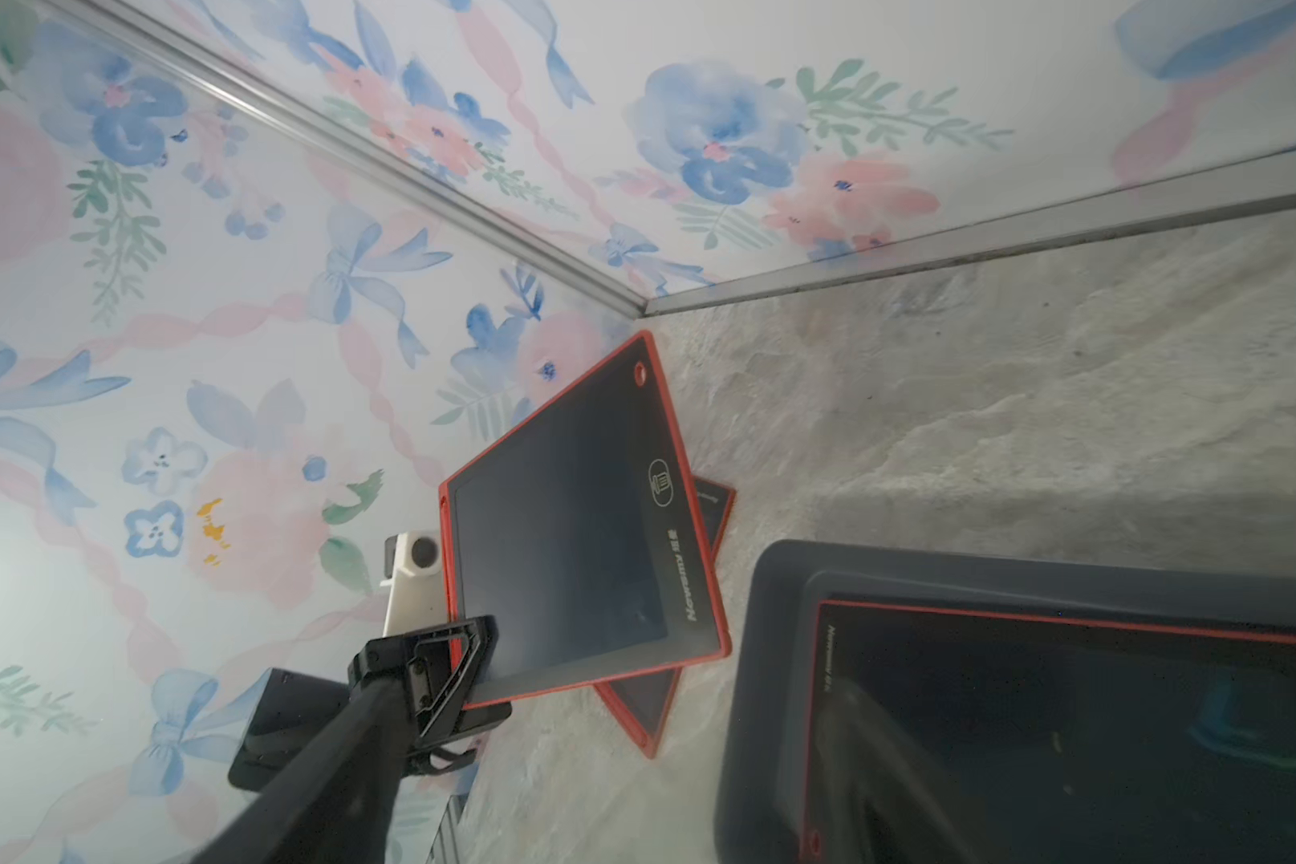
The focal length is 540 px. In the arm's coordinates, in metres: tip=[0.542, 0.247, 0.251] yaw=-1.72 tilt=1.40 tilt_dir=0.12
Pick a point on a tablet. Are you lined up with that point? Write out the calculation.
Tablet: at (569, 516)
Going straight down, the gripper lands at: (1186, 854)
Gap right in the image ≈ -0.143 m
Gap up in the image ≈ 0.141 m
Image right, in the arm's axes = (cos(yaw), sin(yaw)) = (cos(-1.72), sin(-1.72)) = (-0.149, -0.989)
Image up, in the arm's axes = (-sin(yaw), cos(yaw)) = (0.989, -0.149)
Move = gap right × image right + gap up × image up = -0.143 × (-0.149, -0.989) + 0.141 × (0.989, -0.149) = (0.161, 0.120) m
Target = tip + move = (0.542, 0.247) + (0.161, 0.120) = (0.703, 0.367) m
Distance to move = √(0.161² + 0.120²) = 0.201 m
Lined up (within 0.02 m)? 0.201 ≥ 0.02, so no
